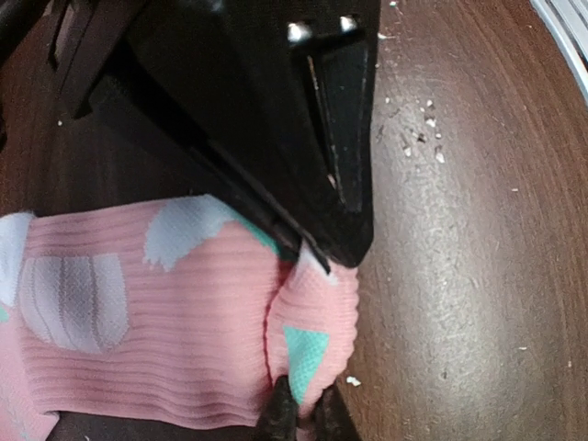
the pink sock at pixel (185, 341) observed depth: 4 inches.
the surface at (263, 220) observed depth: 3 inches.
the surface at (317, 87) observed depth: 3 inches.
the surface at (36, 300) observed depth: 4 inches.
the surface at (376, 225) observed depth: 4 inches.
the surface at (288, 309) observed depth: 3 inches.
